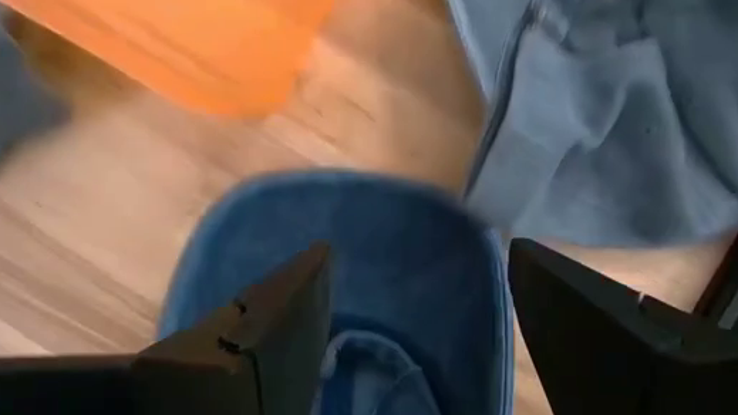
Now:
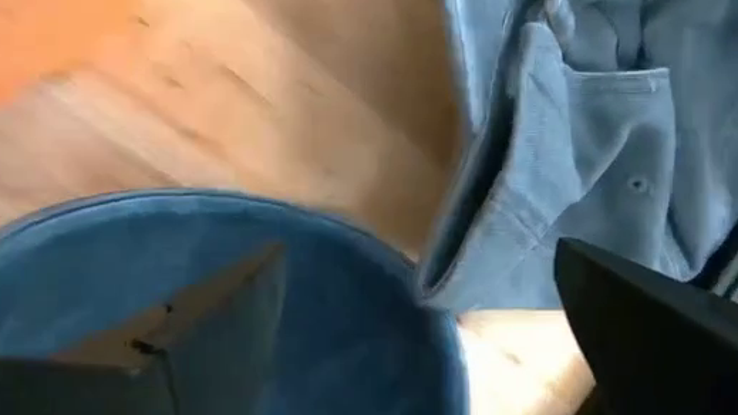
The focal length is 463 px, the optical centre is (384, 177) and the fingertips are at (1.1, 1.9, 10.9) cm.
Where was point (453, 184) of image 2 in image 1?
[477, 140]
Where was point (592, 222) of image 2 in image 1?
[624, 168]
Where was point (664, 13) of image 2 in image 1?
[654, 7]
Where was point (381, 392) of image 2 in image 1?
[452, 294]
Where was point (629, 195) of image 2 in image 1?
[645, 141]
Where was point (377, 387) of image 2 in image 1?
[449, 291]
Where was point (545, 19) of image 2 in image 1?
[538, 27]
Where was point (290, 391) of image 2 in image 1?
[395, 298]
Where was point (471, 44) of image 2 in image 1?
[483, 50]
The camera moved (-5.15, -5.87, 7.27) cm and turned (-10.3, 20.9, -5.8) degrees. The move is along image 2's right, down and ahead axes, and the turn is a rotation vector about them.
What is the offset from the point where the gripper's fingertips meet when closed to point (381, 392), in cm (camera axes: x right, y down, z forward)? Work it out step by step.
Match in image 1: (452, 294)
Lens distortion: small
With the camera's turn undone = (452, 294) rotated by (10.3, -20.9, 5.8) degrees = (273, 206)
Shift in y = 206 − 392 = -186 px
Pixels from centre = 206 − 177 = 29 px
Depth = (focal length × move down − pixels from centre × move ahead) / shift = (463 × (-5.87) − 29 × 7.27) / (-186) = (-2717.81 − 210.83) / (-186) = -2928.64 / (-186) = 15.7 cm
Right of the camera = (x − centre x) × depth / focal length = (381 − 384) × 15.7 / 463 = -0.1 cm
Down from the camera = (y − centre y) × depth / focal length = (392 − 177) × 15.7 / 463 = 7.3 cm
Offset = (right, down, depth) − fingertips = (-0.1, 7.3, 15.7) − (1.1, 1.9, 10.9) = (-1.2, 5.4, 4.8) cm
Between the fingers? no
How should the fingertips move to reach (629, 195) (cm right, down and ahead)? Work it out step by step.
Match in image 1: (645, 141)
Lens distortion: small
With the camera's turn undone = (645, 141) rotated by (10.3, -20.9, 5.8) degrees = (463, 80)
Shift in x = 463 − 629 = -166 px
Pixels from centre = 463 − 384 = 79 px
Depth = (focal length × move right − pixels from centre × move ahead) / shift = (463 × (-5.15) − 79 × 7.27) / (-166) = (-2384.45 − 574.33) / (-166) = -2958.78 / (-166) = 17.8 cm
Right of the camera = (x − centre x) × depth / focal length = (629 − 384) × 17.8 / 463 = 9.4 cm
Down from the camera = (y − centre y) × depth / focal length = (195 − 177) × 17.8 / 463 = 0.7 cm
Offset = (right, down, depth) − fingertips = (9.4, 0.7, 17.8) − (1.1, 1.9, 10.9) = (8.3, -1.2, 6.9) cm
Between the fingers? no
